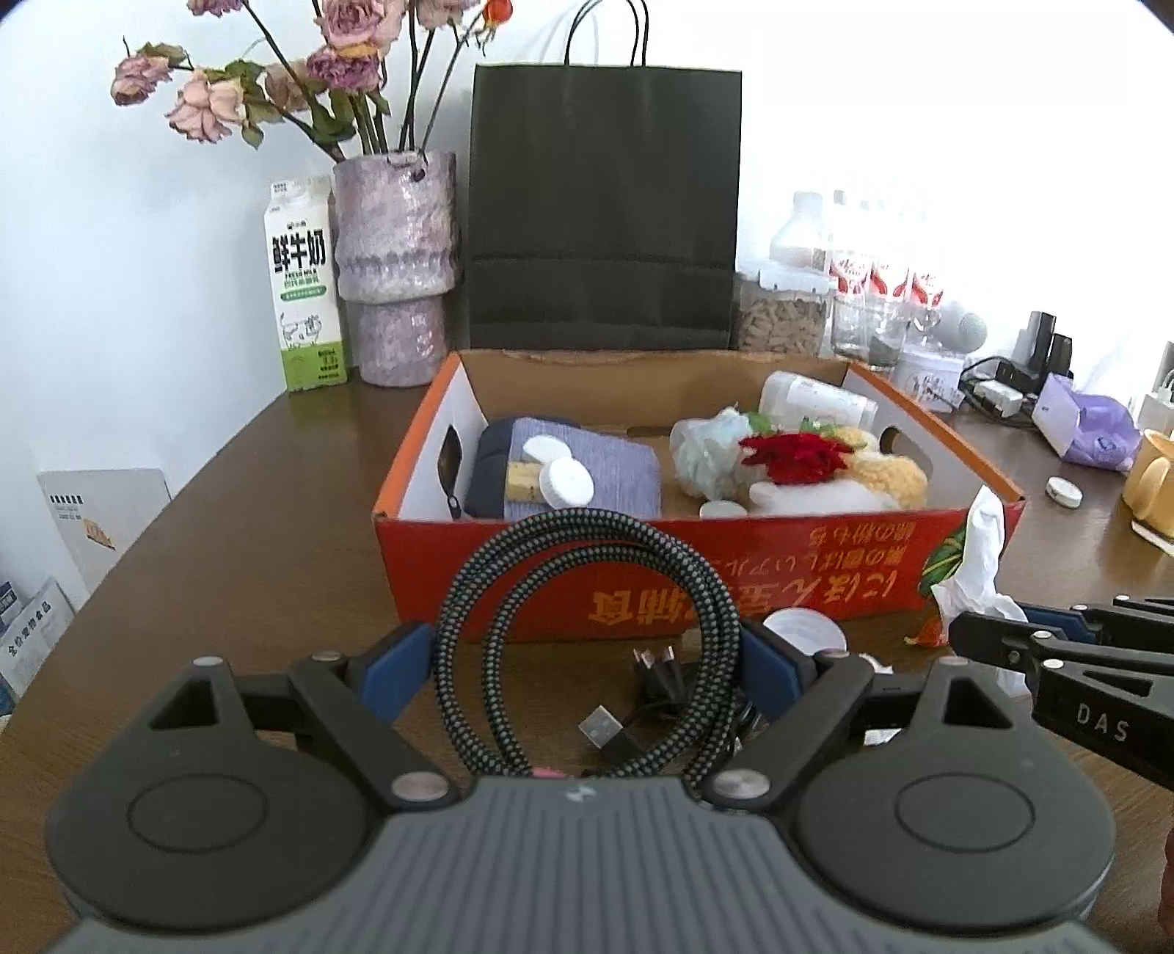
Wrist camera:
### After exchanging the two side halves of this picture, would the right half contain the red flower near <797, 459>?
No.

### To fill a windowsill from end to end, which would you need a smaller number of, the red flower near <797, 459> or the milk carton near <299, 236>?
The milk carton.

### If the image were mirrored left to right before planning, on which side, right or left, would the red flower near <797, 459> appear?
Left.

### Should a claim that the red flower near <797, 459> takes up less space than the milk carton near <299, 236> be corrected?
No.

